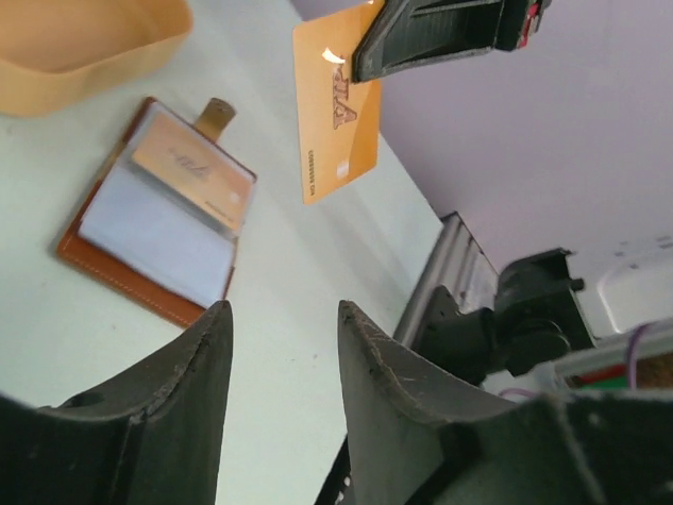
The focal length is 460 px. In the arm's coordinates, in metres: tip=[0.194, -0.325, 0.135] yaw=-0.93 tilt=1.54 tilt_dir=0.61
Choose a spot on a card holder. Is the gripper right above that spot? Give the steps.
Card holder: pixel (115, 266)
Going straight down, the gripper lands at: (110, 408)
Gap right in the image ≈ -0.019 m
Gap up in the image ≈ 0.072 m
Image right, in the arm's axes = (cos(yaw), sin(yaw)) = (cos(-0.93), sin(-0.93)) = (0.598, -0.802)
Image up, in the arm's axes = (-sin(yaw), cos(yaw)) = (0.802, 0.598)
Move = gap right · image right + gap up · image up = -0.019 · (0.598, -0.802) + 0.072 · (0.802, 0.598) = (0.046, 0.058) m
Target = tip + move = (0.194, -0.325) + (0.046, 0.058) = (0.240, -0.267) m
Length of the move = √(0.046² + 0.058²) = 0.074 m
Lined up (within 0.02 m)? 0.074 ≥ 0.02, so no
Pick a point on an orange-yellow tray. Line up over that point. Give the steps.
Orange-yellow tray: pixel (29, 90)
Going straight down, the gripper lands at: (110, 408)
Gap right in the image ≈ -0.094 m
Gap up in the image ≈ 0.134 m
Image right, in the arm's axes = (cos(yaw), sin(yaw)) = (cos(-0.93), sin(-0.93)) = (0.598, -0.802)
Image up, in the arm's axes = (-sin(yaw), cos(yaw)) = (0.802, 0.598)
Move = gap right · image right + gap up · image up = -0.094 · (0.598, -0.802) + 0.134 · (0.802, 0.598) = (0.051, 0.156) m
Target = tip + move = (0.194, -0.325) + (0.051, 0.156) = (0.245, -0.169) m
Length of the move = √(0.051² + 0.156²) = 0.164 m
Lined up before the move (within 0.02 m)? 0.164 ≥ 0.02, so no
